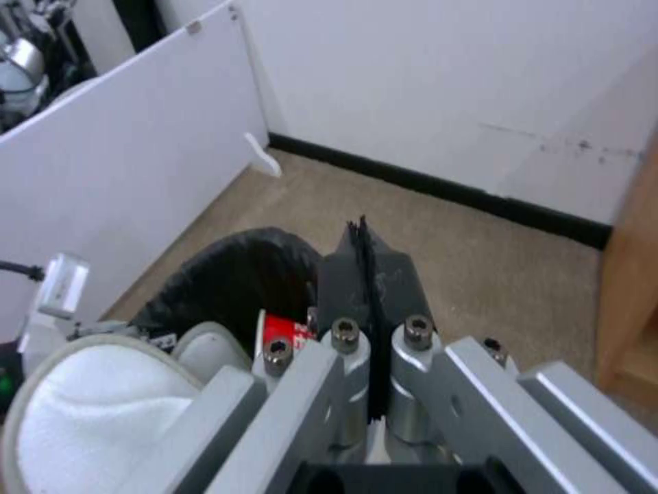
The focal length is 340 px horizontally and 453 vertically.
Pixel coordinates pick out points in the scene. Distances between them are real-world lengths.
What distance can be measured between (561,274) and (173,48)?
109.5 centimetres

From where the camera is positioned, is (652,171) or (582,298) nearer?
(652,171)

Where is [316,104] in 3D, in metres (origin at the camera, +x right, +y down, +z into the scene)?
(-0.040, -0.355, 1.089)

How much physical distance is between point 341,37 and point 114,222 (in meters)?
0.71

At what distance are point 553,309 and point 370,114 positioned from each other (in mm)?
608

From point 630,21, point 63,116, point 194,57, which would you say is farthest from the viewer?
point 194,57

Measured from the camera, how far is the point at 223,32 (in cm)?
103.7

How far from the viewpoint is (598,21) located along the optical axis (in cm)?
61.2

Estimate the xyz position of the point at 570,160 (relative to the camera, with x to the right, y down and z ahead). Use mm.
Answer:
(556, -154, 761)

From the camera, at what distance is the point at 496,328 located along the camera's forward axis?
737mm

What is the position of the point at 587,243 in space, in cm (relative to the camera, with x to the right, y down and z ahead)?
(64.5, -1.1, 82.7)

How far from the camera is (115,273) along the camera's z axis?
3.006 ft

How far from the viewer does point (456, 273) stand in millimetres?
834

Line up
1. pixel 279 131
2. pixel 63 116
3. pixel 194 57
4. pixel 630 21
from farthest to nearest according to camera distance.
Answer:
pixel 279 131 → pixel 194 57 → pixel 63 116 → pixel 630 21

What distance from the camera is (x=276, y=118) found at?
1.23m

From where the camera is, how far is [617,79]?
25.25 inches

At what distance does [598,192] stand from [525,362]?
0.36 meters

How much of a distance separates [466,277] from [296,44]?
2.292ft

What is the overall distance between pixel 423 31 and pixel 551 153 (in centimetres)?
36.8

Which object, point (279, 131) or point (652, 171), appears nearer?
point (652, 171)

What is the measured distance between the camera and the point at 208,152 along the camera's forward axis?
1083 millimetres

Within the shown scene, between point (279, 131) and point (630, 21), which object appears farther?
point (279, 131)

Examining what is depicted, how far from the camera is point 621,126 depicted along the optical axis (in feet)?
2.22
